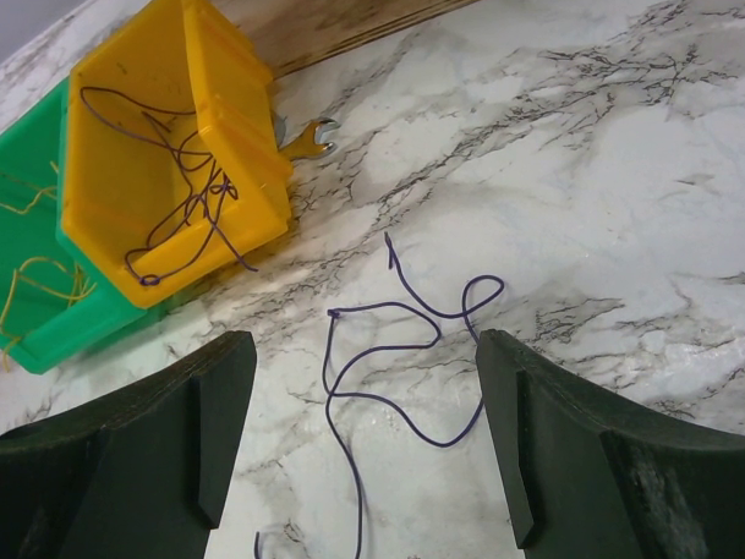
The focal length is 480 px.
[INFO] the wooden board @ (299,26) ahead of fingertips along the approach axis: 301 mm
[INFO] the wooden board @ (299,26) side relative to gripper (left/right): left
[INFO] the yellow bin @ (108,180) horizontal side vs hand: left
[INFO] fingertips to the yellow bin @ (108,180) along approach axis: 174 mm
